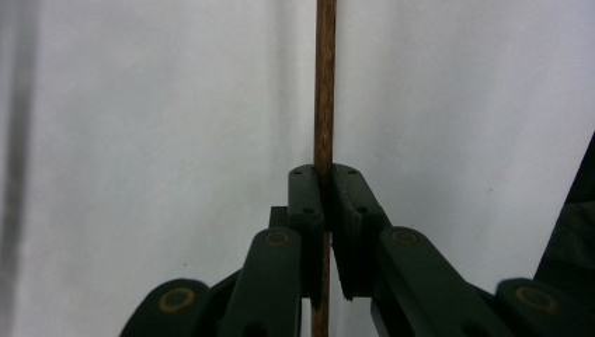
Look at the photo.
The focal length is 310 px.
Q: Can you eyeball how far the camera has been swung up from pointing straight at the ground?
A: About 10°.
